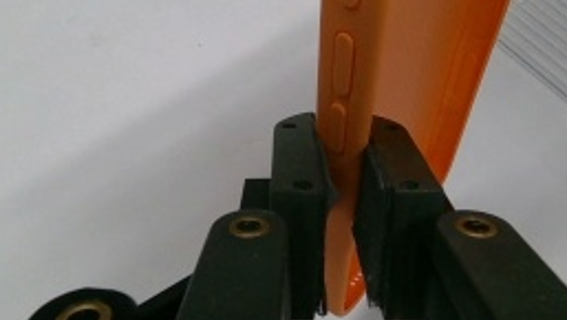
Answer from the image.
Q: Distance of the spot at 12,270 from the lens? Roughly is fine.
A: Approx. 0.19 m
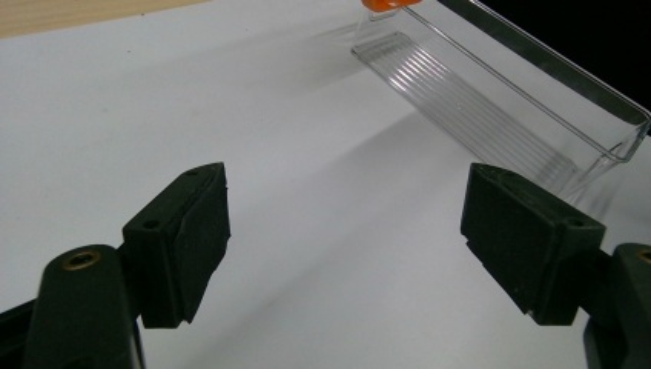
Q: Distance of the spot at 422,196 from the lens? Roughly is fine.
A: Approx. 0.27 m
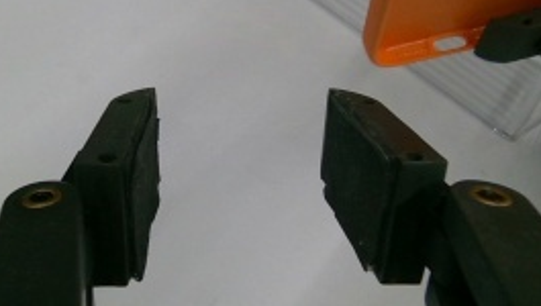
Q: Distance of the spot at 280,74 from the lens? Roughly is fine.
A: Approx. 0.32 m
